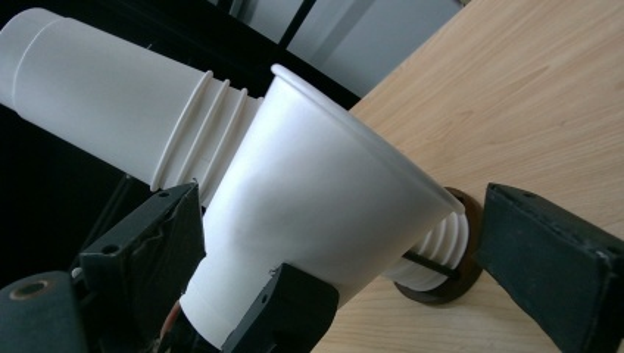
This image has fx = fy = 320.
Would pixel (262, 218) be farther from the viewpoint than pixel (66, 184)?
no
Find the distance between pixel (371, 27) and the camera.
about 1566 mm
How far away from the viewer does pixel (340, 181) sit?
about 76 mm
Kindly provide the distance between pixel (340, 181) and pixel (323, 294).
about 33 mm
Which has the larger distance to the camera, pixel (324, 136) or pixel (18, 71)?
pixel (18, 71)
